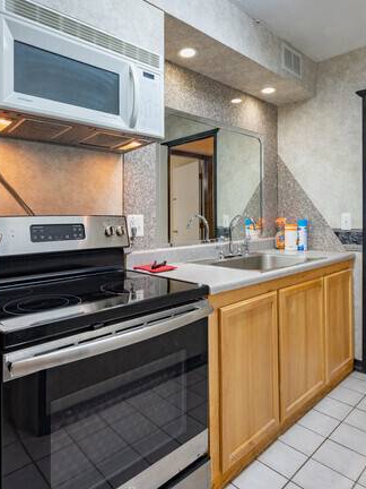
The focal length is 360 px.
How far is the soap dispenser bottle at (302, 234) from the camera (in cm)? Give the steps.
Edge pixels: (302, 218), (302, 251)
Real span ≈ 25.4 cm
Span in the image = 251 - 218 = 33 px
Depth = focal length * real span / span in the image = 360 * 25.4 / 33 = 277.1 cm
